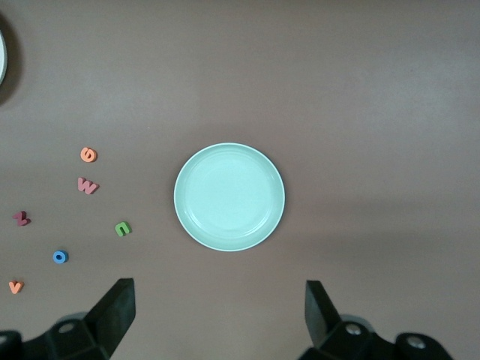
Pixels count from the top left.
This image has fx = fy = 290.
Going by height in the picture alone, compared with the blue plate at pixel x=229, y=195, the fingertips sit lower.
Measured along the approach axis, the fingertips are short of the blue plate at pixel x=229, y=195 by 37.7 centimeters.
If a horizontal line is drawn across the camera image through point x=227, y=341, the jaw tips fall above it.
